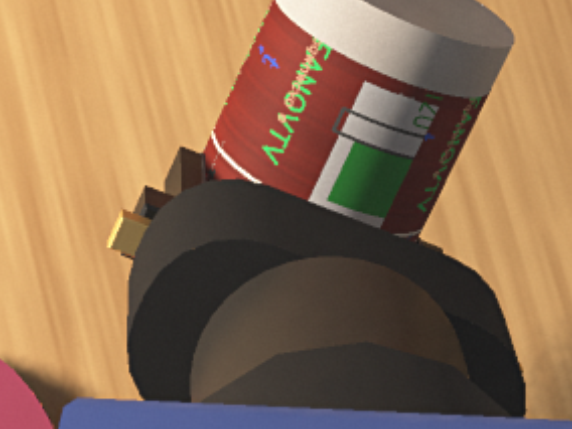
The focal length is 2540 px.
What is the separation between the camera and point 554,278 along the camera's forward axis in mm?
810

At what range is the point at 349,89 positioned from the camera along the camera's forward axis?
26.11 inches

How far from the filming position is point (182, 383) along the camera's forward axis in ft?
1.987

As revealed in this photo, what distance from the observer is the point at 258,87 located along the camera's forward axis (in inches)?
26.70
